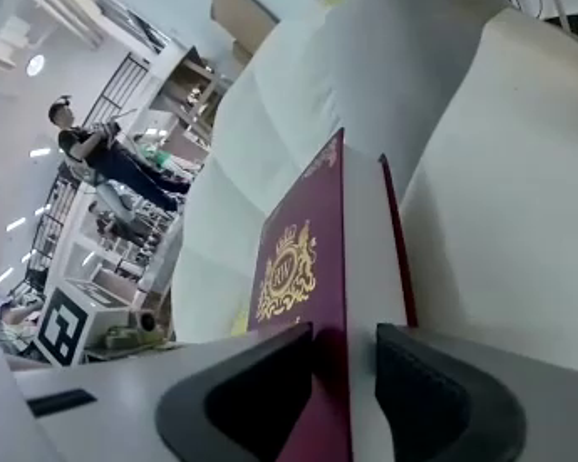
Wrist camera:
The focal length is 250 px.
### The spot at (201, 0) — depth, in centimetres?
Its depth is about 121.3 centimetres.

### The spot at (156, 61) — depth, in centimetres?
Its depth is about 175.9 centimetres.

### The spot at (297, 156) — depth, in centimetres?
Its depth is about 46.5 centimetres.

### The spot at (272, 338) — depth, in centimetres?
Its depth is about 9.2 centimetres.

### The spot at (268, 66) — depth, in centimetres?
Its depth is about 42.9 centimetres.

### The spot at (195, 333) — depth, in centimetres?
Its depth is about 60.1 centimetres.

